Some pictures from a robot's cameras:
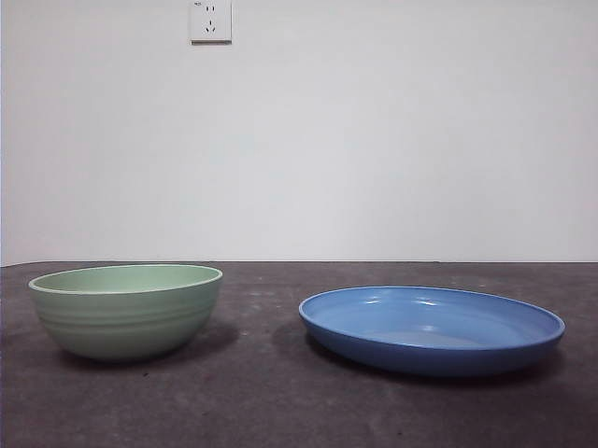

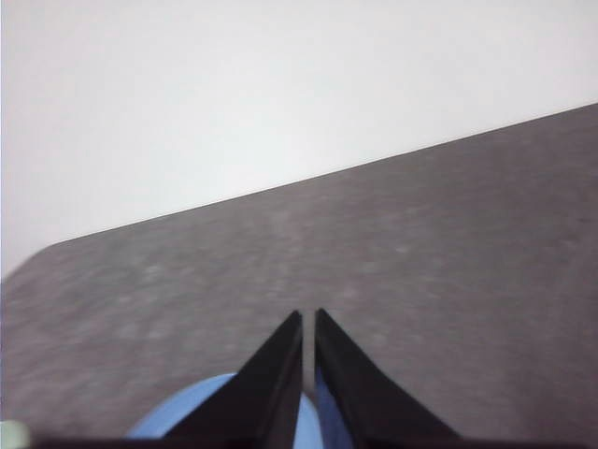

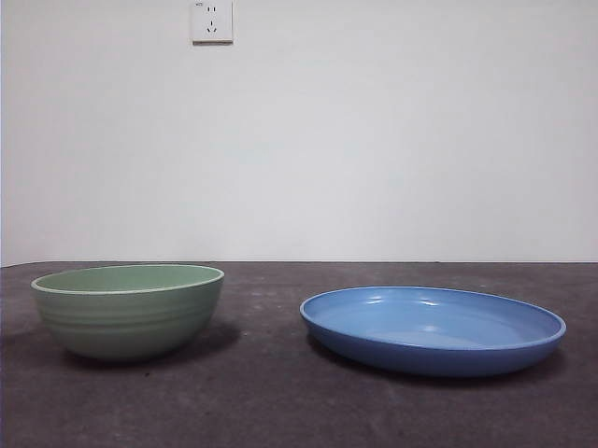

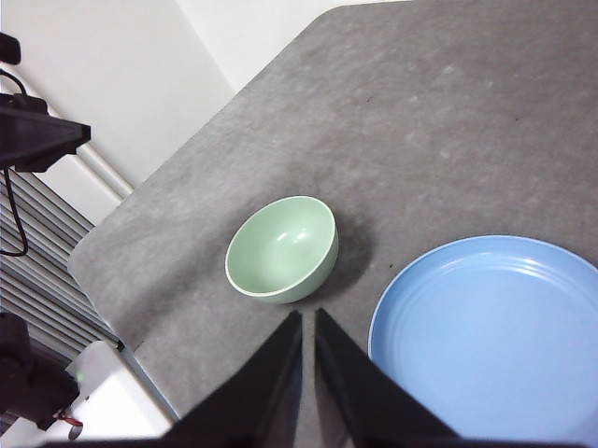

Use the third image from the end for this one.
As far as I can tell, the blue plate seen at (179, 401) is 39.5 cm from the camera.
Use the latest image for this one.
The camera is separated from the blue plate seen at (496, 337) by 35.7 cm.
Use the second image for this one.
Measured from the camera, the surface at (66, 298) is 70.7 cm away.
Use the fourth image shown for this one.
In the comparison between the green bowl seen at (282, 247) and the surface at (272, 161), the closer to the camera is the green bowl seen at (282, 247).
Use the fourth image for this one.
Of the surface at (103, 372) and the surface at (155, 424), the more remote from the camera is the surface at (103, 372).
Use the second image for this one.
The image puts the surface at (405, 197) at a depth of 60.9 cm.
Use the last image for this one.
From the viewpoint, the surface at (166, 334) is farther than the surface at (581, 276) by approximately 18.2 cm.
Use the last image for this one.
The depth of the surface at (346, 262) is 48.0 cm.
